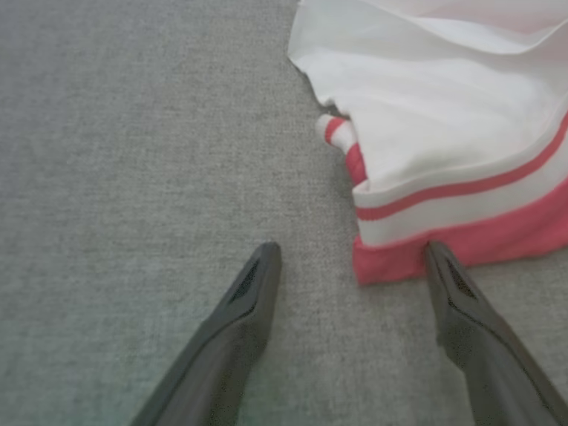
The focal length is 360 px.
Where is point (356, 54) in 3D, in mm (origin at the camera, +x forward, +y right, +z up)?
(142, 28, 63)

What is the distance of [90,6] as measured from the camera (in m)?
0.18

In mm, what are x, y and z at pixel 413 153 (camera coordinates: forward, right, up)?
(97, 36, 17)

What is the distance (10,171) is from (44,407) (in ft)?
0.23

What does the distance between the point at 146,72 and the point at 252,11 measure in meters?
0.06

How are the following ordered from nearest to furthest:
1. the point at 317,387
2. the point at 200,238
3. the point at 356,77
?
the point at 317,387, the point at 200,238, the point at 356,77

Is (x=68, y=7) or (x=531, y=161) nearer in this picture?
(x=531, y=161)

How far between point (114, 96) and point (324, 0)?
3.39 inches

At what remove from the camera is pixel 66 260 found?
0.336 feet

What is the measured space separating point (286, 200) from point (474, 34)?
101 millimetres

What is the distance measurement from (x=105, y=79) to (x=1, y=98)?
33mm

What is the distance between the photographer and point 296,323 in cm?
9.2

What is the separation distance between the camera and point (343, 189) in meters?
0.12

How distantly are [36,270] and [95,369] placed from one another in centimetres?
3.1

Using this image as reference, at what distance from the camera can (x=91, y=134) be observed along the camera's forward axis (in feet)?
0.42

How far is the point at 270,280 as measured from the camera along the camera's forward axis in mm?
90

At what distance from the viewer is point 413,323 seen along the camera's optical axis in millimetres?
92

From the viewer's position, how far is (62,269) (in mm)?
101

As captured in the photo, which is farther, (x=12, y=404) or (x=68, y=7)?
(x=68, y=7)

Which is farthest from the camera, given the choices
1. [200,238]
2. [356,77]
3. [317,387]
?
[356,77]

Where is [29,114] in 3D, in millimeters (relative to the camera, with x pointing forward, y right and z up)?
(133, -82, 32)

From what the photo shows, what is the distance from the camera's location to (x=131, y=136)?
0.417ft

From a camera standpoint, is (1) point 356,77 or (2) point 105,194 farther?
(1) point 356,77
